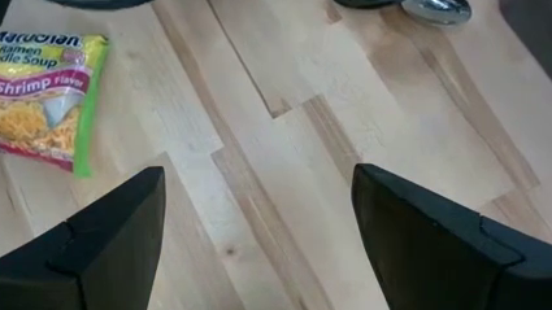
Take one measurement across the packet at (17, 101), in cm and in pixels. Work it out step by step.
Actual span ≈ 9.9 cm
Edge pixels: (10, 153), (27, 33)
Span in pixels = √((27 - 10)² + (153 - 33)²) = 121 px
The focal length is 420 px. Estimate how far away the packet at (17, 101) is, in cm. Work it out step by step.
Distance from the camera = focal length × actual span / span in pixels = 420 × 9.9 / 121 = 34.4 cm
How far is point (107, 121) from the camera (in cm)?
35.6
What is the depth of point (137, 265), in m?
0.083
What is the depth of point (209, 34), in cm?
35.2
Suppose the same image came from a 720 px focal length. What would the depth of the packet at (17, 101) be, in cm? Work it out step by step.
Distance from the camera = focal length × actual span / span in pixels = 720 × 9.9 / 121 = 58.9 cm
